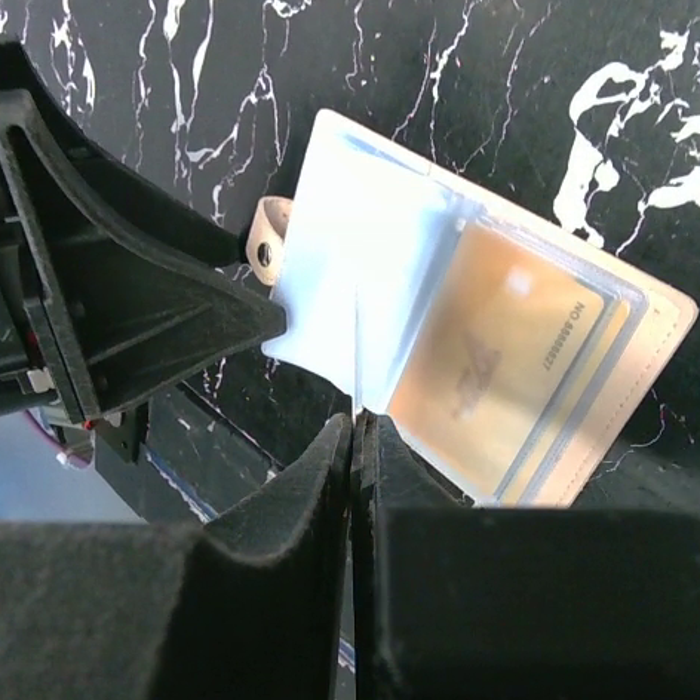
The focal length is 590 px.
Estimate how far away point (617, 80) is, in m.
0.168
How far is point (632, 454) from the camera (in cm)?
18.9
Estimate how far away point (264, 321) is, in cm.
22.6
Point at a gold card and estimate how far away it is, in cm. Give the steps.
Pixel: (510, 322)
Edge pixels: (426, 319), (548, 400)
Span in pixels = √((548 − 426)² + (400 − 319)²) = 146 px
Actual span ≈ 5.3 cm
Depth = focal length × actual span ÷ span in pixels = 590 × 5.3 ÷ 146 = 21.4 cm
